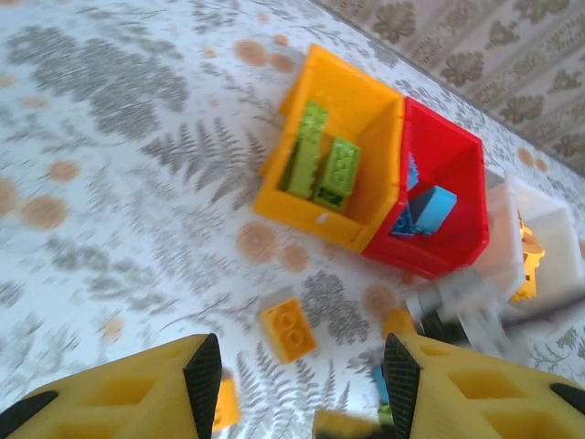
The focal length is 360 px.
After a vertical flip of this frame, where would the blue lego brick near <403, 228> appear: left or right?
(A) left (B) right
(B)
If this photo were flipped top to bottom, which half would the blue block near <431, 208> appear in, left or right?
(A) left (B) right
(B)
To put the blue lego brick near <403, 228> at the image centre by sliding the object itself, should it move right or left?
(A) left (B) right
(A)
